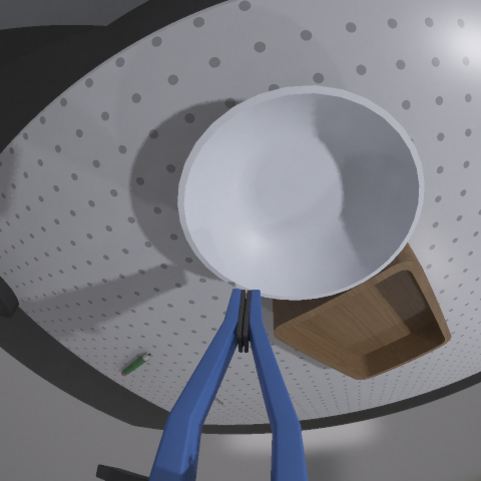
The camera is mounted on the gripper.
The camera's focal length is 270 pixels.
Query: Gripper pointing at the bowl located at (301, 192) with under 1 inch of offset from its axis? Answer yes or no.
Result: No
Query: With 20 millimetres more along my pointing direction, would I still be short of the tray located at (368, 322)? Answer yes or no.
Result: Yes
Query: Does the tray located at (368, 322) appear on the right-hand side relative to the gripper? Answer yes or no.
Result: Yes
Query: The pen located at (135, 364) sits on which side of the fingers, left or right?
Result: Pretty sure it's left.
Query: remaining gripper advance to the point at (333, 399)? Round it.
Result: 5 centimetres along the approach axis.
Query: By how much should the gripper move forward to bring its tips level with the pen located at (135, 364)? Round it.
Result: Close to 3 centimetres.
